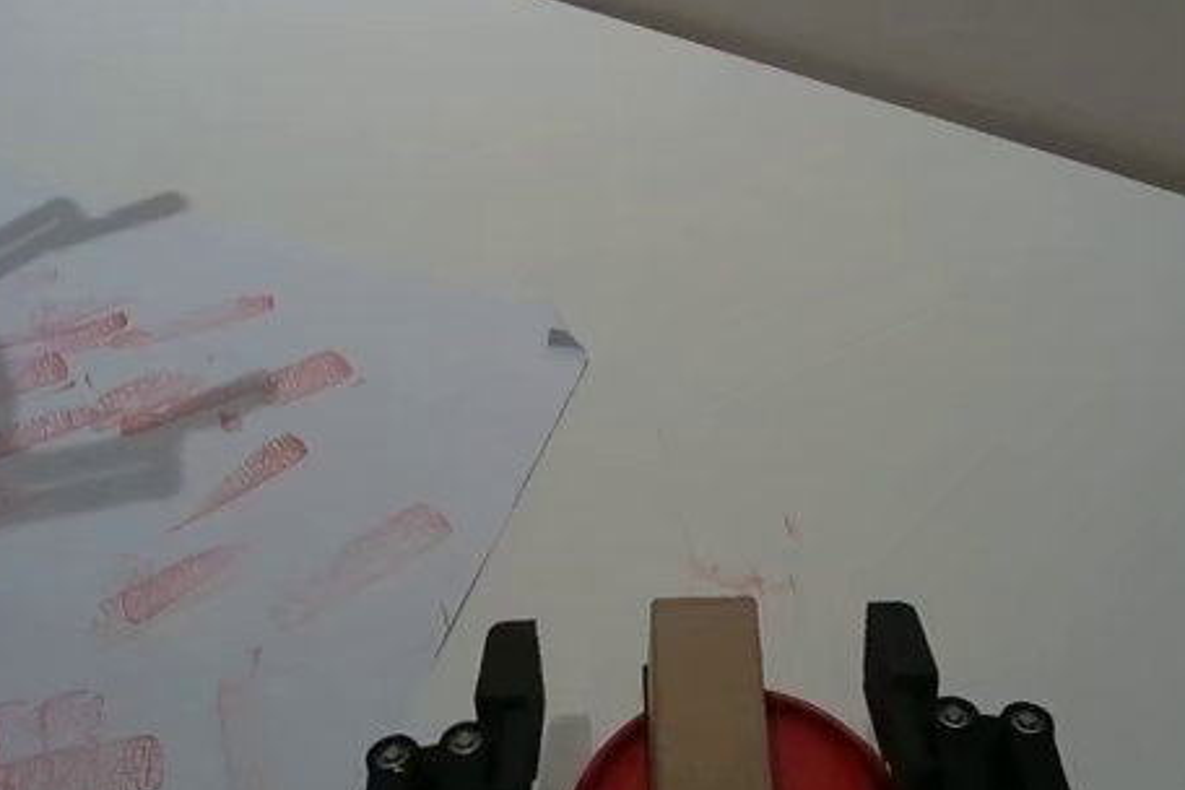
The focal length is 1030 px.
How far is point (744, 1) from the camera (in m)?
0.373
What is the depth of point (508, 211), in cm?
31.2
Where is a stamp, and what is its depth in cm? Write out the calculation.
Position in the image: (710, 728)
Edge pixels: (648, 733), (767, 724)
Span in pixels = √((767 - 648)² + (733 - 724)²) = 119 px
Physical span ≈ 1.8 cm
Distance from the camera = focal length · physical span / span in pixels = 1030 · 1.8 / 119 = 15.6 cm
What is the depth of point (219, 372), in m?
0.271
